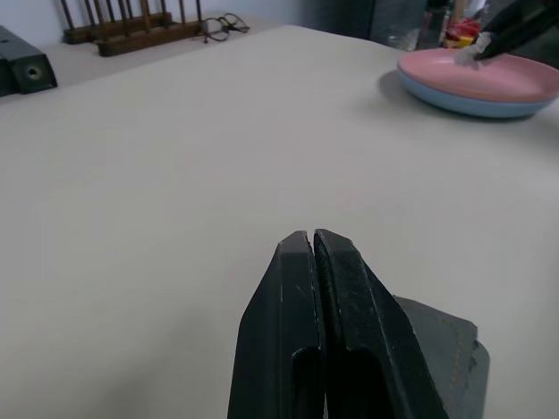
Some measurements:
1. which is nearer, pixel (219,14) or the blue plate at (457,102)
The blue plate at (457,102)
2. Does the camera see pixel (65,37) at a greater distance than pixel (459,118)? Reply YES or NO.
YES
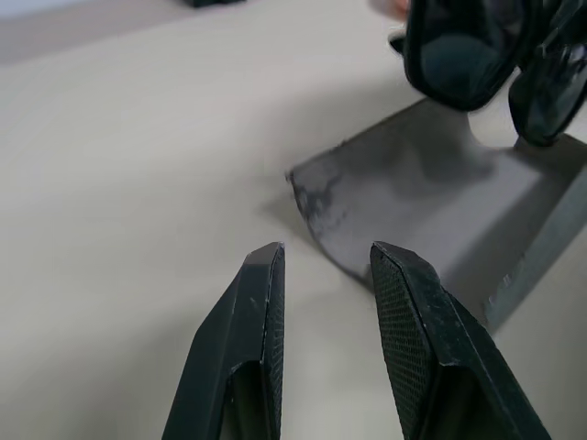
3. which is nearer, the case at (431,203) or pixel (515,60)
Pixel (515,60)
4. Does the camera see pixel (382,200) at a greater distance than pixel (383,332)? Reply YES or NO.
YES
